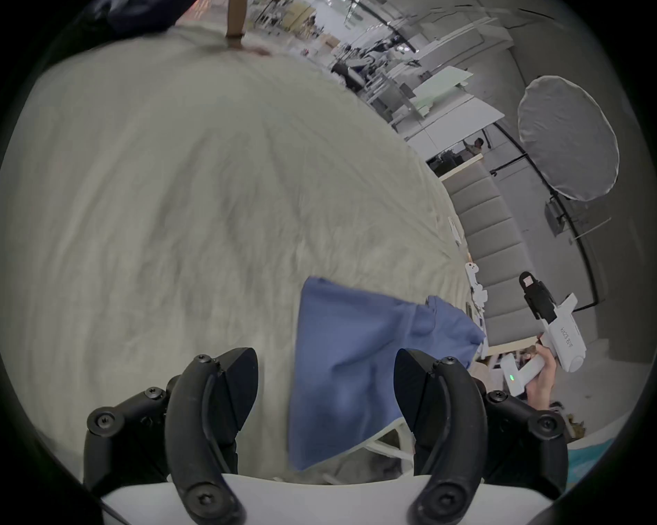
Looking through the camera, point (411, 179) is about 59.7 cm away.
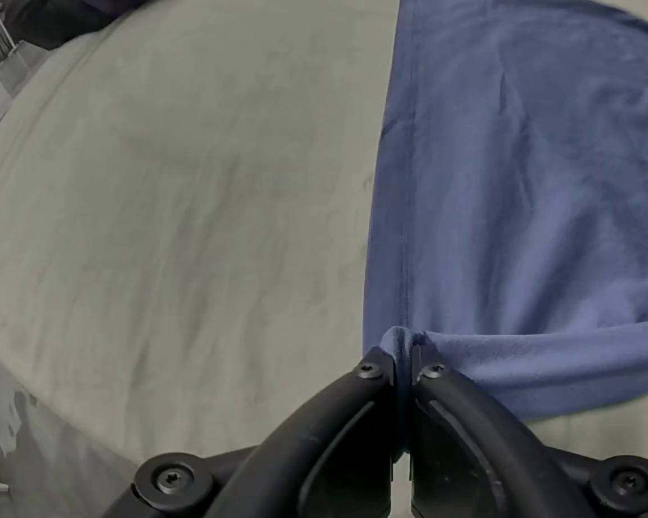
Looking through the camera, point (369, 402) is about 8.2 cm away.
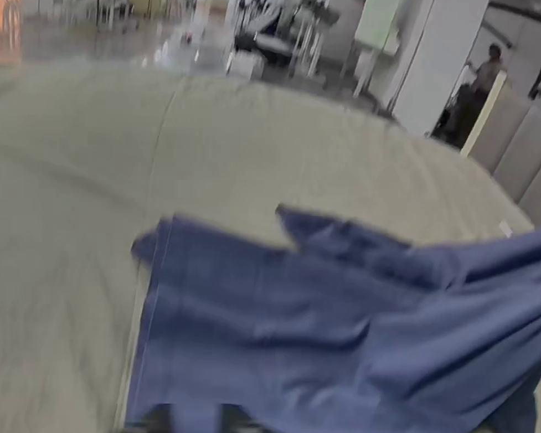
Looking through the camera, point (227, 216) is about 34.5 cm away.
